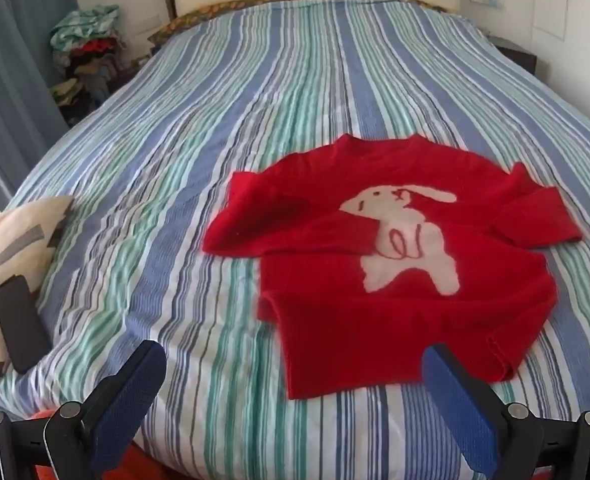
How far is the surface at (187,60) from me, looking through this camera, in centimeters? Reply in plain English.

The surface at (187,60) sits 114.3 cm from the camera.

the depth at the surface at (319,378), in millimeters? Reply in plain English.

The camera sees the surface at (319,378) at a depth of 259 mm.

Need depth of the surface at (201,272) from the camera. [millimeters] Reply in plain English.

The depth of the surface at (201,272) is 366 mm.

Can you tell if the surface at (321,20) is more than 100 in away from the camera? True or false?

False.

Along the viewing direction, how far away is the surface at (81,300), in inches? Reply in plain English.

The camera is separated from the surface at (81,300) by 14.3 in.

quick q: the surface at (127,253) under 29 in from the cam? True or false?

True.

